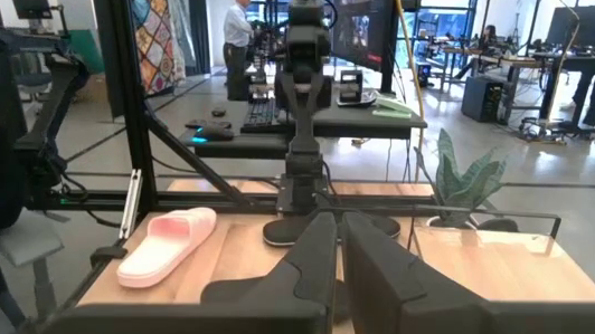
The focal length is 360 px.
<question>Which has the lower depth value, the surface at (432, 289) or the surface at (477, 133)? Tell me briefly.</question>
<answer>The surface at (432, 289).</answer>
<question>The surface at (481, 88) is it farther from camera than the surface at (105, 137)? (Y/N)</question>
<answer>Y</answer>
<question>Let me know whether the surface at (309, 107) is farther from the camera than 34 centimetres. (Y/N)</question>
<answer>Y</answer>
